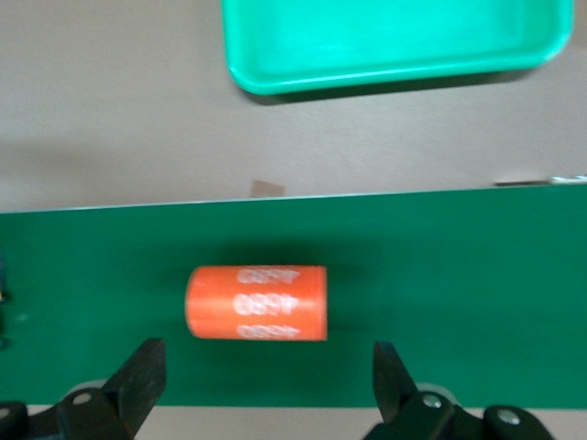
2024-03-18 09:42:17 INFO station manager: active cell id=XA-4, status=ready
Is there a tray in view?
Yes, there is.
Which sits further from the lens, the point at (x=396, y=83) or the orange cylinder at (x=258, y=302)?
The point at (x=396, y=83)
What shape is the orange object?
A cylinder
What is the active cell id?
XA-4
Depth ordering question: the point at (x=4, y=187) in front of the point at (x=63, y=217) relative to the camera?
No
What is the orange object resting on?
It is resting on a flat green strip.
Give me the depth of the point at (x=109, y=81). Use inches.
12.3 inches
